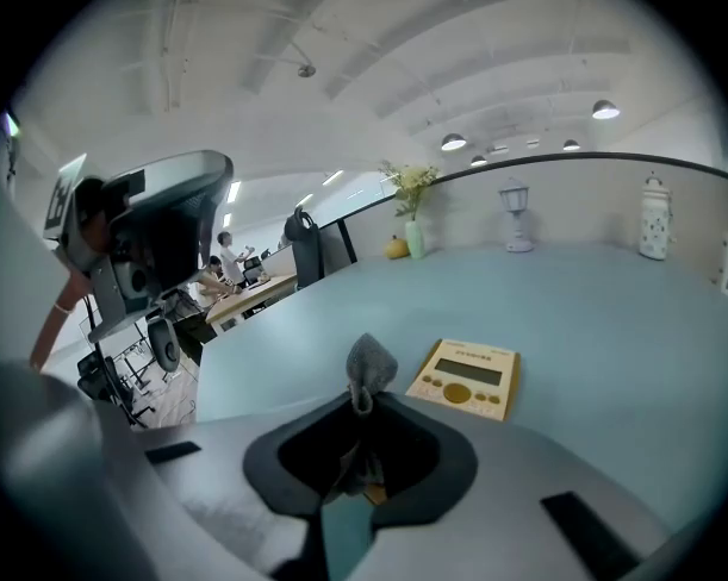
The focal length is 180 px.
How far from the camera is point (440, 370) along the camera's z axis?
0.135 m

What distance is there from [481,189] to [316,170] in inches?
113.18

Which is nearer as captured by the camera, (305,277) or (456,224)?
(456,224)

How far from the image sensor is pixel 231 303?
1166 millimetres

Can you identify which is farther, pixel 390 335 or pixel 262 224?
pixel 262 224

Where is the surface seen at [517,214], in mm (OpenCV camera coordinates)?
(380, -194, 348)

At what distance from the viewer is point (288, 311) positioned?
18.93 inches

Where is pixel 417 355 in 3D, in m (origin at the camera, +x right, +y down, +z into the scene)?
(0.057, 0.069, 0.179)

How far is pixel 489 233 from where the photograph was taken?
0.496 m

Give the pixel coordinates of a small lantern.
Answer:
(517, 217)

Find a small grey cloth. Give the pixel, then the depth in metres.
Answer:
[368,362], 0.098 metres

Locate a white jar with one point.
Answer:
[655, 219]

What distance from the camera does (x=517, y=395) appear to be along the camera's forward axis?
0.317ft

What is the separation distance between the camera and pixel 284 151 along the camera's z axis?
2066mm

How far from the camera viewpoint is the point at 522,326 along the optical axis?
0.158m

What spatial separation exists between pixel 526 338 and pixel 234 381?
38.7cm

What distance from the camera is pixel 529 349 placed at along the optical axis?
128 mm

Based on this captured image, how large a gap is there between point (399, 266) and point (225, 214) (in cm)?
531.8

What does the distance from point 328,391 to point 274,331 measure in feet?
0.852

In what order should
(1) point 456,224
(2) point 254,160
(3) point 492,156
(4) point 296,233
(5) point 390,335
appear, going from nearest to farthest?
(5) point 390,335 < (1) point 456,224 < (4) point 296,233 < (2) point 254,160 < (3) point 492,156
